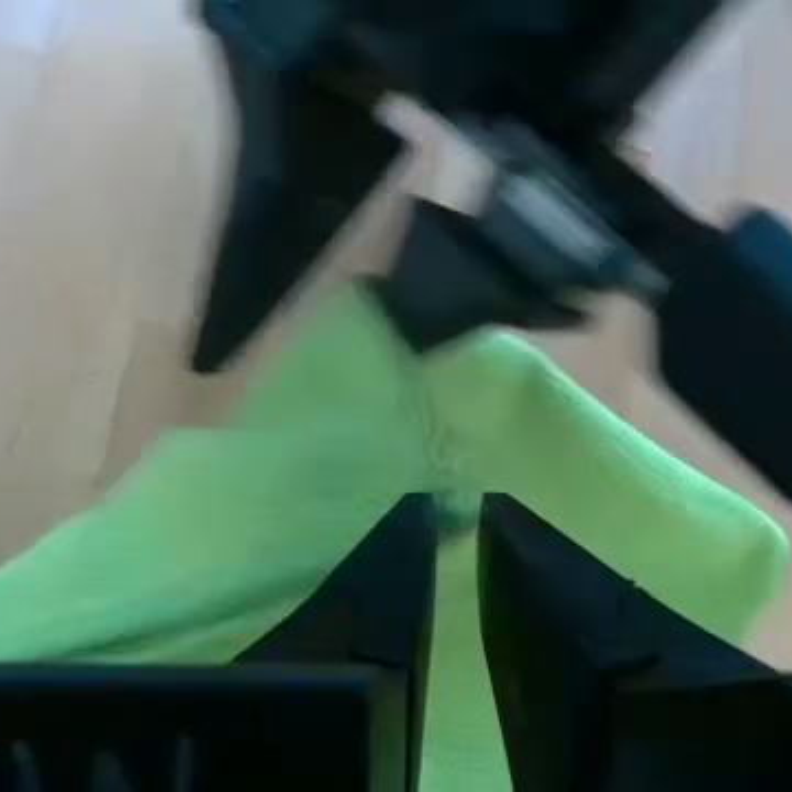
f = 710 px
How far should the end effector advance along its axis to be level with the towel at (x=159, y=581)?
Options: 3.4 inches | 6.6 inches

3.4 inches

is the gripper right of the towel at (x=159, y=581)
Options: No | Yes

Yes

